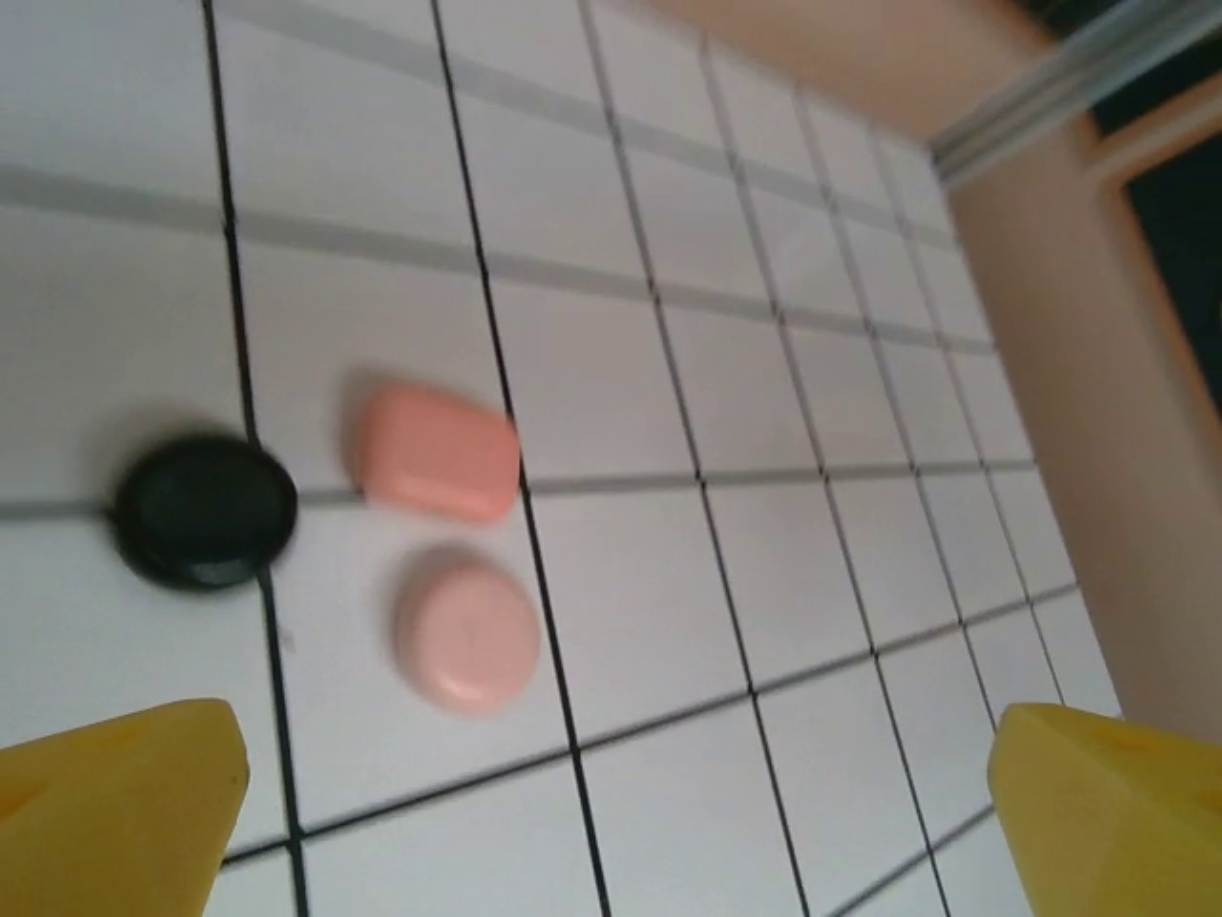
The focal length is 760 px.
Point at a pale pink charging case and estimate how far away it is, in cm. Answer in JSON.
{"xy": [468, 629], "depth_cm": 25.4}
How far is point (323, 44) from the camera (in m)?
0.308
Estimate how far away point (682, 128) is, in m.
0.450
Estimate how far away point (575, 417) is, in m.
0.328
